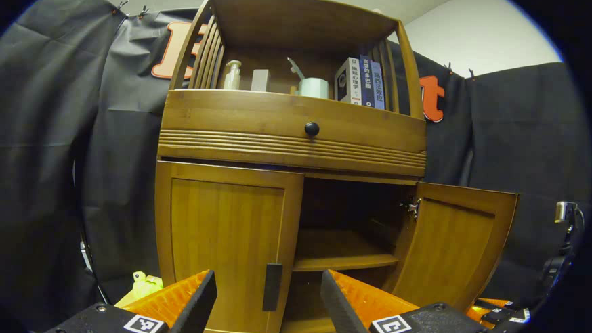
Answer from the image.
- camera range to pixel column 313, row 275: 70.6 centimetres
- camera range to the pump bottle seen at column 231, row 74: 55.5 centimetres
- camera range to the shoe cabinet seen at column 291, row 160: 35.5 centimetres
